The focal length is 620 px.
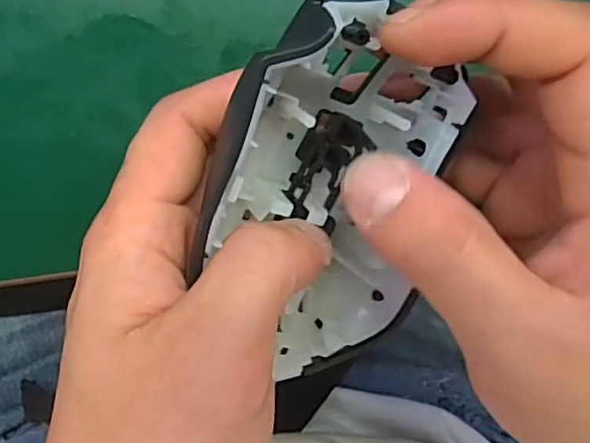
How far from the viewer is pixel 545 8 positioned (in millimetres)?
151

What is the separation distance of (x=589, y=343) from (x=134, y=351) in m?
0.11

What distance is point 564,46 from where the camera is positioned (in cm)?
15.2

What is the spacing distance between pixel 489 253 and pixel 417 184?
25 mm

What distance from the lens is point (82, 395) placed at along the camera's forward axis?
158 mm

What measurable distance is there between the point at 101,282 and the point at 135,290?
1.0cm

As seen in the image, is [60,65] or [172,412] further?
[60,65]

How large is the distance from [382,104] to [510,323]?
0.247 ft

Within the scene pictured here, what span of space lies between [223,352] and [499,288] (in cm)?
7.1

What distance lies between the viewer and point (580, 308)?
0.546 feet

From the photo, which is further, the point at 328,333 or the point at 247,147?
the point at 328,333

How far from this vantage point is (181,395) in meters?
0.15

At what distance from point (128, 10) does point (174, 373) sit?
5.90 inches

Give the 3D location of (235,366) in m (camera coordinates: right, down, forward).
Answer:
(-0.014, 0.034, 0.150)

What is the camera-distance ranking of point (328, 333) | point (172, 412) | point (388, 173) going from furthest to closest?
point (328, 333) → point (388, 173) → point (172, 412)

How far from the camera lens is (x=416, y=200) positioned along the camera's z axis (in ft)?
0.55

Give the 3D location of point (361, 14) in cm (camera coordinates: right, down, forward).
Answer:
(1.8, -5.6, 16.7)

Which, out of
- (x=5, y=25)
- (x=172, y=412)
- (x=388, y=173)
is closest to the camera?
(x=172, y=412)

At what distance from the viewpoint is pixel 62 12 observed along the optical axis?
0.23 metres

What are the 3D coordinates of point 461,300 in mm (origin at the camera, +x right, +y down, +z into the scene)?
(42, 20, 164)

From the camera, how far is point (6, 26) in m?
0.23

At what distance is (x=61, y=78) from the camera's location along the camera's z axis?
0.772 ft

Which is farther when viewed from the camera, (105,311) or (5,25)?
(5,25)
